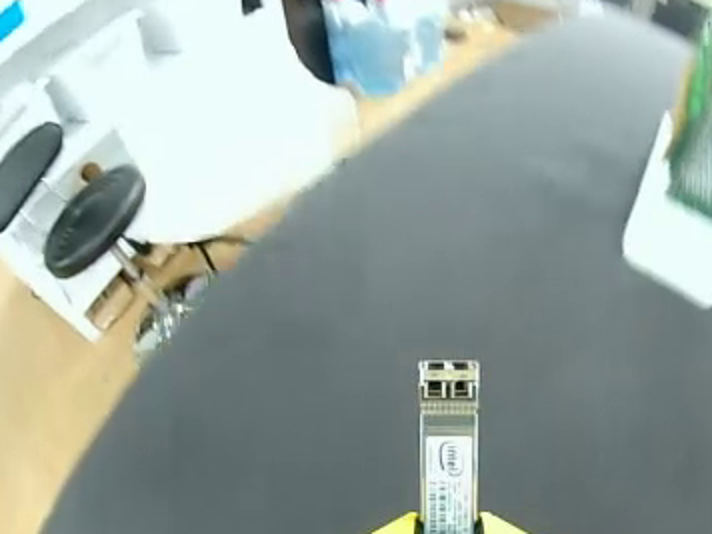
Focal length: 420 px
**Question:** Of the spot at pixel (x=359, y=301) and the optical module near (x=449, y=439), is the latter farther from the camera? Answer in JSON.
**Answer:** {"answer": false}

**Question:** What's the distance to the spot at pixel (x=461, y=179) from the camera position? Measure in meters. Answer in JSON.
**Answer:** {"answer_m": 0.318}

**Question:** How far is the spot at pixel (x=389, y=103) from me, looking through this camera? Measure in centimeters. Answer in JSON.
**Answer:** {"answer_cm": 185.3}

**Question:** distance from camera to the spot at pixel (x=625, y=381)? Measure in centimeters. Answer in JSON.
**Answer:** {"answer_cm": 20.0}

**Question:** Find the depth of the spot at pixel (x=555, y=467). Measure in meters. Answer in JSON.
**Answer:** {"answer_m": 0.179}

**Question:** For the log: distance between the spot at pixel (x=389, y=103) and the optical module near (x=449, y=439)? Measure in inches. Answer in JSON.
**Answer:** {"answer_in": 76.3}

